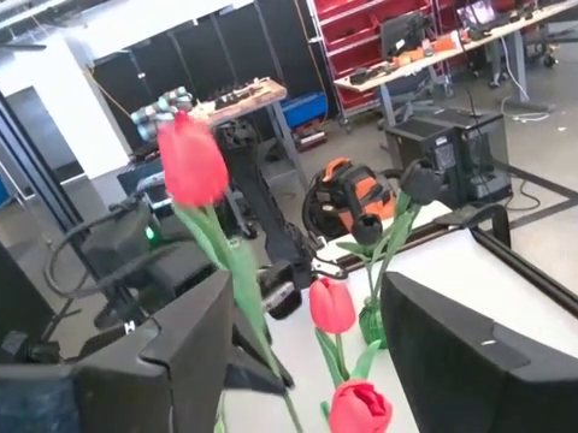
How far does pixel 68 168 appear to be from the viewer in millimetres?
4685

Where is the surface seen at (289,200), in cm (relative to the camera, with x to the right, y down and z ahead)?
(0.0, -13.8, 333.8)

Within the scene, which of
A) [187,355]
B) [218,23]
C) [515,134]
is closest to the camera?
[187,355]

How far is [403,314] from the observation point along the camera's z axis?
0.298 ft

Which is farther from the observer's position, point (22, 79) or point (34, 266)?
point (22, 79)

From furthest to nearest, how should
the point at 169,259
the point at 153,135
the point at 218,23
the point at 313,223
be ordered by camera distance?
the point at 218,23 → the point at 153,135 → the point at 313,223 → the point at 169,259

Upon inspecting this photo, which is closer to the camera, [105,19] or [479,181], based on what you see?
[479,181]

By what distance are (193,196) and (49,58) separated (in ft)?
17.23

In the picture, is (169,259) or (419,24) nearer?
(169,259)

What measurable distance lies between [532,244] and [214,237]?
2187 millimetres

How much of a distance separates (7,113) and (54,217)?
0.19 meters

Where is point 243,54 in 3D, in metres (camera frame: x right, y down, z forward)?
(-0.496, -1.760, 4.209)

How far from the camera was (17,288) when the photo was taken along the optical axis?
2.76m

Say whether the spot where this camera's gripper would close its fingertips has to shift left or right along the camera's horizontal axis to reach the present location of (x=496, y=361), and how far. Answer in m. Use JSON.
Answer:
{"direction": "right", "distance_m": 0.027}

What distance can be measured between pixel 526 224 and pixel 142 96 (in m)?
3.99

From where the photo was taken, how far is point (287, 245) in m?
0.76

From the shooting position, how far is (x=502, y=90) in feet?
12.63

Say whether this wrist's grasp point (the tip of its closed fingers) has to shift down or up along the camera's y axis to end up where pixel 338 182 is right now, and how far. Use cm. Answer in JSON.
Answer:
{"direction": "up", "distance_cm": 19.4}

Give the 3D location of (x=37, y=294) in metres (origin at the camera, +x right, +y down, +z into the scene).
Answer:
(-1.993, 0.616, 2.969)

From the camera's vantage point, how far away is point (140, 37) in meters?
4.33

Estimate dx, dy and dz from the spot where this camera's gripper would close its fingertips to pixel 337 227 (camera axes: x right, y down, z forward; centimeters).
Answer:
(25.3, 4.3, 199.7)

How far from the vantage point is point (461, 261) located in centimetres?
76.4

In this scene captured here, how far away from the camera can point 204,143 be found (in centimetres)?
19.2

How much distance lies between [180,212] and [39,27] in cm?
540.9

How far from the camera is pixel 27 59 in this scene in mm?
4311

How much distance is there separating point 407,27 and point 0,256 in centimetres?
374.6

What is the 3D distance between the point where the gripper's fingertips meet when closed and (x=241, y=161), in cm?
54.3
